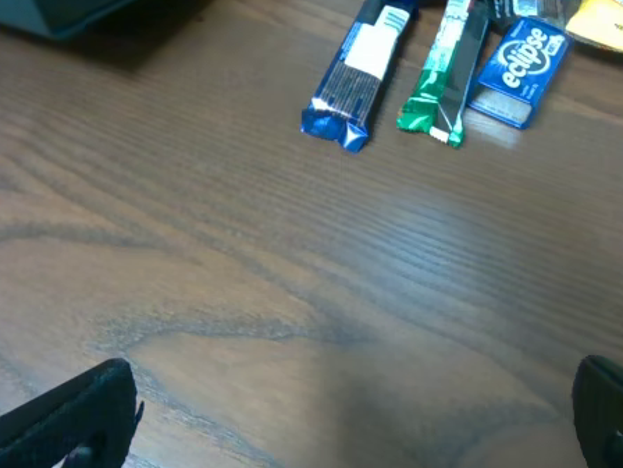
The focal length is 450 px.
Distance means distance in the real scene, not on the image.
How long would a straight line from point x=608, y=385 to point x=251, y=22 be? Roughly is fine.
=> 303mm.
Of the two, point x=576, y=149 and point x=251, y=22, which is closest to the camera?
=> Point x=576, y=149.
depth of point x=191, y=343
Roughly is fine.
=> 197mm.
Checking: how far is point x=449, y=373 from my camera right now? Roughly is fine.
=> 188mm.
